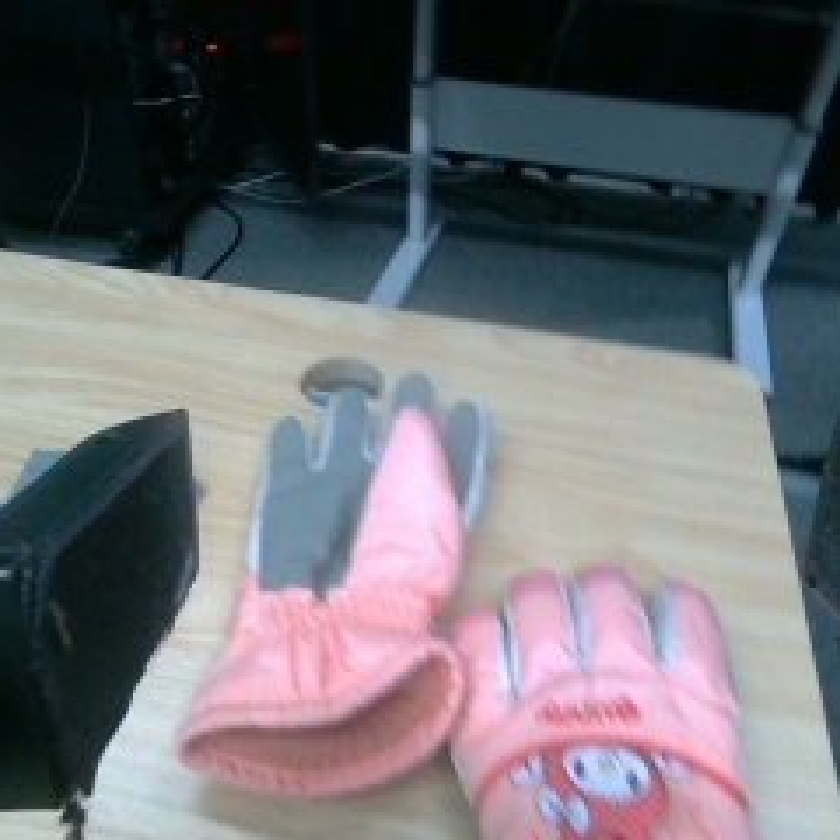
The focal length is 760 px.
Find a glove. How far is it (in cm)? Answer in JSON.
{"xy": [593, 740], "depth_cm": 24.9}
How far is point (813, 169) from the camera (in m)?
1.932
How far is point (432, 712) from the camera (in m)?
0.266
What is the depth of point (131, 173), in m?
1.574
